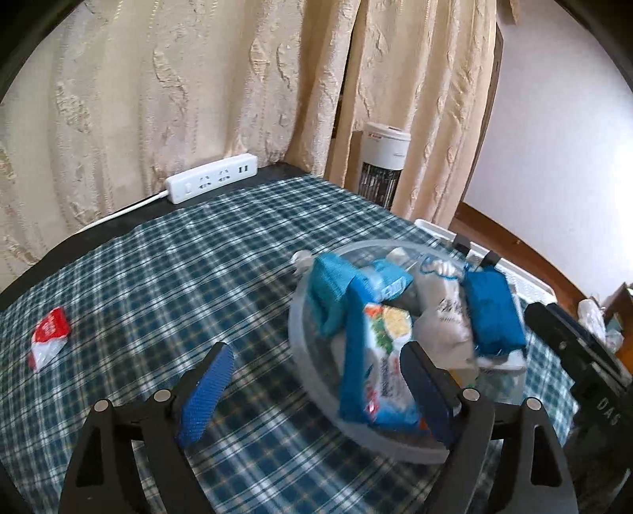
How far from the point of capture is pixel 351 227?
13.20 inches

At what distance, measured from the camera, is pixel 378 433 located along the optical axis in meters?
0.117

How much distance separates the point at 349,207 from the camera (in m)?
0.379

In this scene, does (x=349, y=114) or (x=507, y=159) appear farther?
(x=507, y=159)

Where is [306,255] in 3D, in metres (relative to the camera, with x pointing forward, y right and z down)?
(0.218, -0.010, -0.020)

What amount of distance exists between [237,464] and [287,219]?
29.9 cm

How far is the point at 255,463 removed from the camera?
0.124m

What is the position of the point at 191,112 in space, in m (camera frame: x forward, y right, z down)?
(0.301, -0.214, -0.279)

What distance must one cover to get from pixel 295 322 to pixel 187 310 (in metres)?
0.113

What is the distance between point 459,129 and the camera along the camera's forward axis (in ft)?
2.410

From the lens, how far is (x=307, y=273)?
8.01 inches

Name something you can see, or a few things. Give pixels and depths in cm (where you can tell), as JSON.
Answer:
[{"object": "white power strip", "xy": [212, 178], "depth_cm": 38.5}, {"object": "cracker packet", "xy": [380, 368], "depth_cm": 12.8}, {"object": "checked tablecloth", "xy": [178, 277], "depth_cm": 23.7}, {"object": "clear bowl", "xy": [305, 356]}]

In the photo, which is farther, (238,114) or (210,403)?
(238,114)

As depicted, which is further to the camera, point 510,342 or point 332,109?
point 332,109

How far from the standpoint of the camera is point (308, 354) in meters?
0.155

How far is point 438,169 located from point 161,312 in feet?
3.472

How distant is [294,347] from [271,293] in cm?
8.7

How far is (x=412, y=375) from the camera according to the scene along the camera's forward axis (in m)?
0.093
